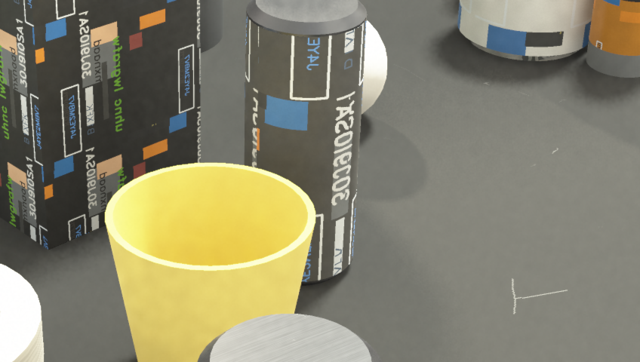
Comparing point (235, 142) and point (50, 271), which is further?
point (235, 142)

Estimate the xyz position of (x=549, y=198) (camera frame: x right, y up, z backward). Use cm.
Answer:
(12.1, -0.9, -74.9)

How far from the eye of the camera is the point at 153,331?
561mm

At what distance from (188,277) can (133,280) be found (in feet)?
0.092

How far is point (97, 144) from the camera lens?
68.2 centimetres

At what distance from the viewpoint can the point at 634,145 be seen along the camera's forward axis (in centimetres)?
80.5

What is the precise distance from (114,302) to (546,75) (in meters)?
0.352

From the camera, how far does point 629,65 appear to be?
0.881m

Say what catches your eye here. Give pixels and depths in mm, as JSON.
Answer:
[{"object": "can", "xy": [309, 112], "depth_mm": 618}]

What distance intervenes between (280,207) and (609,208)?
223 mm

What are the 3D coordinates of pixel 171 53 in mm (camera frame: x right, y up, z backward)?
(-73, 62, -695)

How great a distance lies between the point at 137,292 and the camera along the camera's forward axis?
55.3 cm

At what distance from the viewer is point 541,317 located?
0.652 m

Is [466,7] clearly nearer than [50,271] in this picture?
No

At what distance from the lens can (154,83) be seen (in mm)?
694

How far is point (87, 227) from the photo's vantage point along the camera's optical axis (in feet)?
2.292

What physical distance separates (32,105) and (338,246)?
0.510 feet

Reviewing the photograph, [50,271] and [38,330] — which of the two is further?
[50,271]
